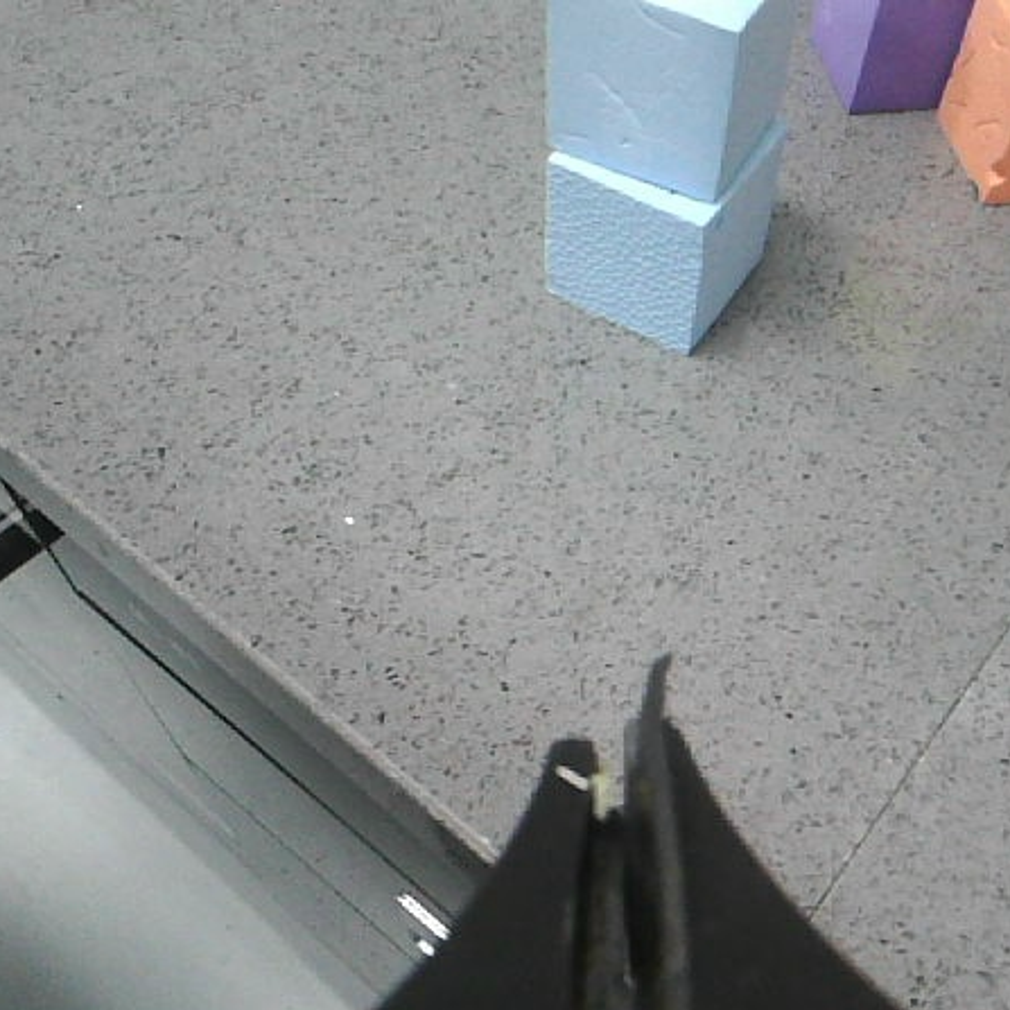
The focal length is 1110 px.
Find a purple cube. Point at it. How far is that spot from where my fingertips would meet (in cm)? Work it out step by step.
Where the fingertips would meet: pixel (627, 821), depth: about 11.7 cm
Purple cube: pixel (889, 50), depth: about 45.8 cm
Forward = object depth - fingertip depth = 45.8 - 11.7 = 34.1 cm
Right of the fingertips: about 11.6 cm
Down from the fingertips: about -22.2 cm
Total distance = sqrt(forward^2 + right^2 + down^2) = sqrt(34.1^2 + 11.6^2 + (-22.2)^2) = 42.3 cm
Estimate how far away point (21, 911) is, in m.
1.053
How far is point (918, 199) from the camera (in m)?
0.451
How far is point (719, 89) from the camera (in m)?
0.319
